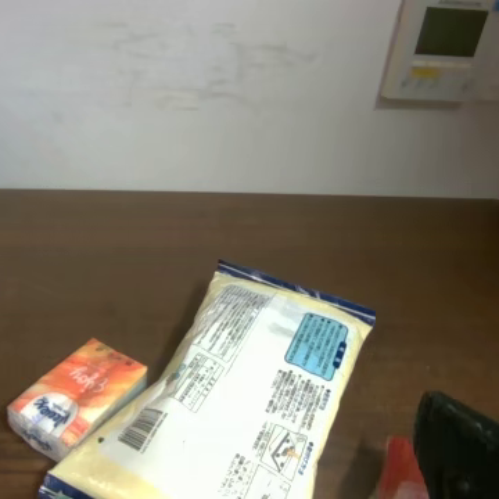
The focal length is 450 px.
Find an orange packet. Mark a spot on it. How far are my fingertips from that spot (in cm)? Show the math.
Where the fingertips would meet: at (193, 413), depth ≈ 9.5 cm
Orange packet: at (79, 394), depth ≈ 27.6 cm
Forward = object depth - fingertip depth = 27.6 - 9.5 = 18.1 cm
Right of the fingertips ≈ -7.0 cm
Down from the fingertips ≈ 5.5 cm
Distance = √(forward² + right² + down²) = √(18.1² + (-7.0)² + 5.5²) = 20.2 cm
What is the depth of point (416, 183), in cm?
65.1
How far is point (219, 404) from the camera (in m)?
0.266
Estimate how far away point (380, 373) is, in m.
0.346
